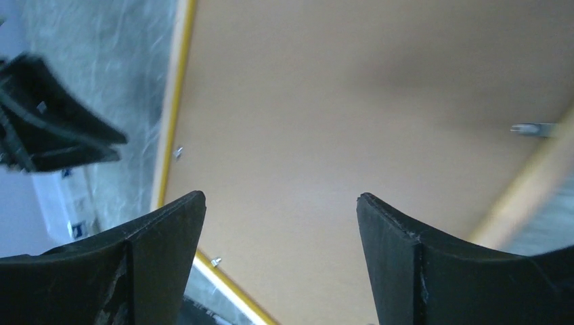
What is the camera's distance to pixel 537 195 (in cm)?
18.2

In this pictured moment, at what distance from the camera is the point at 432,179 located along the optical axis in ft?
0.703

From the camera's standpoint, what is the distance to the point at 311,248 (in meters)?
0.290

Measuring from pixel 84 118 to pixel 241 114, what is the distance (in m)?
0.185

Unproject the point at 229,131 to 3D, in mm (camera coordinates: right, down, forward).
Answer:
(-68, -32, 316)

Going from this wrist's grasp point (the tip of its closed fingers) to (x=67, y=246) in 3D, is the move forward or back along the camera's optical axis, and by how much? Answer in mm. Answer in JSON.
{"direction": "back", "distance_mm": 70}

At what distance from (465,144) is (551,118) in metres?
0.046

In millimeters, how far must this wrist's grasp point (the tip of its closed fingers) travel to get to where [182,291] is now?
60

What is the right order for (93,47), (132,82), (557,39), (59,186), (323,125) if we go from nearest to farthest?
(557,39) → (323,125) → (132,82) → (93,47) → (59,186)

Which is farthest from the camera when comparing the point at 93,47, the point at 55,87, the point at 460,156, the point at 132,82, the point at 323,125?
the point at 93,47

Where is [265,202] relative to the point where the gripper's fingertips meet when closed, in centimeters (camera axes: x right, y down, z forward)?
(-2.2, 2.4, 16.1)

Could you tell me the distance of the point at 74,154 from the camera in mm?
313

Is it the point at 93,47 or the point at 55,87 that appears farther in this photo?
the point at 93,47

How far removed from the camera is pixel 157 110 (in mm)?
377

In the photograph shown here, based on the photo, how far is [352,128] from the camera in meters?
0.239

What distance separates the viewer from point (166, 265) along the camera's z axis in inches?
4.07

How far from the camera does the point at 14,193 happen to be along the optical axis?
1.919 ft

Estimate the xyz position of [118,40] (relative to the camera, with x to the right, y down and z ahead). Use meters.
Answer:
(-0.234, -0.161, 0.390)

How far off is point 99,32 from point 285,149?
340 mm

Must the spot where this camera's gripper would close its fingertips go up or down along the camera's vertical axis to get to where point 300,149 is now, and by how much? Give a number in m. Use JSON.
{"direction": "up", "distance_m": 0.029}

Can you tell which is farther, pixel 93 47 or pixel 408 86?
pixel 93 47

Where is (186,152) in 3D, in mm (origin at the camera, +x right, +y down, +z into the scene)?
(-131, -11, 362)

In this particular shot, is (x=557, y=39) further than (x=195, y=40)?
No

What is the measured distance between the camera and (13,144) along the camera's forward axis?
0.282 metres

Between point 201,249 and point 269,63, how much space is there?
0.263 metres

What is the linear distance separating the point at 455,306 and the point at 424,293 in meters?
0.013

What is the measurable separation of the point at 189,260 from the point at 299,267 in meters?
0.198
